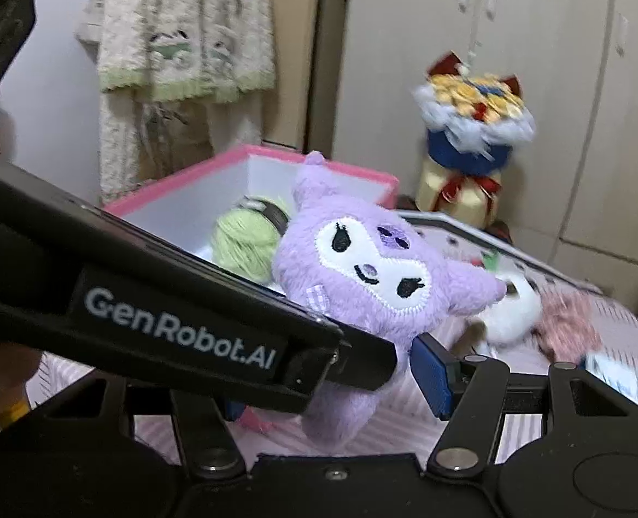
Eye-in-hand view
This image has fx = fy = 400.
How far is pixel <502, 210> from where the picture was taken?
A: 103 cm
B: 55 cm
A
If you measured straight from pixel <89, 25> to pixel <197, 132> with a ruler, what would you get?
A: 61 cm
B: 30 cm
A
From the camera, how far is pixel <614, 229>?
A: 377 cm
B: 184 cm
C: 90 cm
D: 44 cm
C
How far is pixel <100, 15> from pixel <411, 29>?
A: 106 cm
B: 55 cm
A
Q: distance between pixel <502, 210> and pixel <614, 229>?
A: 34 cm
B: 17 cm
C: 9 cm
A
